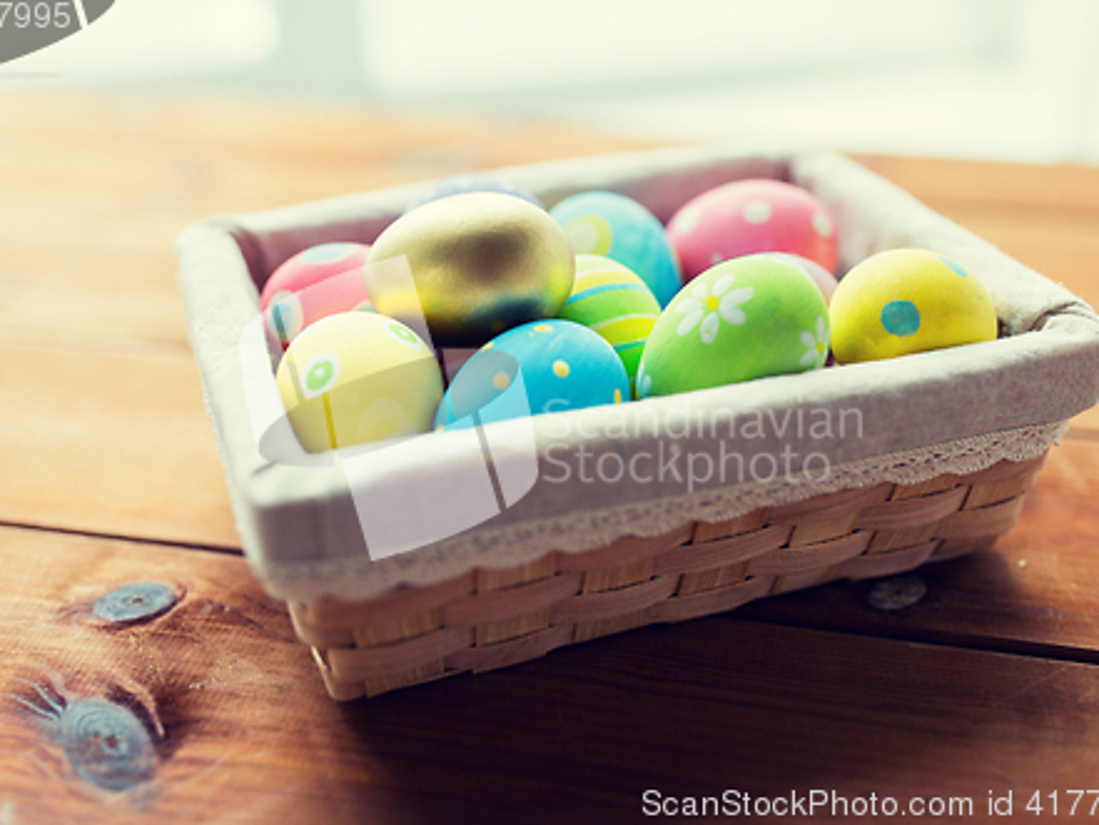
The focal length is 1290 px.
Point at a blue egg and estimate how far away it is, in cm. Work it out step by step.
Pixel: (534, 375)
Opposite edges: (439, 405), (619, 357)
Apparent size = √((619 - 439)² + (405 - 357)²) = 186 px
Physical size ≈ 4.9 cm
Distance from the camera = focal length · physical size / apparent size = 1290 · 4.9 / 186 = 34.0 cm
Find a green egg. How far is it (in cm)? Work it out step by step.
Pixel: (736, 327)
Opposite edges: (639, 370), (823, 297)
Apparent size = √((823 - 639)² + (370 - 297)²) = 198 px
Physical size ≈ 5.3 cm
Distance from the camera = focal length · physical size / apparent size = 1290 · 5.3 / 198 = 34.5 cm
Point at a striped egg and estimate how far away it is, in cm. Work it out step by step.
Pixel: (611, 307)
Opposite edges: (579, 255), (641, 357)
Apparent size = √((641 - 579)² + (357 - 255)²) = 119 px
Physical size ≈ 3.5 cm
Distance from the camera = focal length · physical size / apparent size = 1290 · 3.5 / 119 = 37.9 cm
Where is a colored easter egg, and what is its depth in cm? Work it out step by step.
Pixel: (469, 267)
Opposite edges: (365, 277), (571, 257)
Apparent size = √((571 - 365)² + (277 - 257)²) = 207 px
Physical size ≈ 5.8 cm
Distance from the camera = focal length · physical size / apparent size = 1290 · 5.8 / 207 = 36.1 cm
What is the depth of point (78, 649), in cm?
35.3
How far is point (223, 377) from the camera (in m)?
0.324
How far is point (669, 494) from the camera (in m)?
0.314
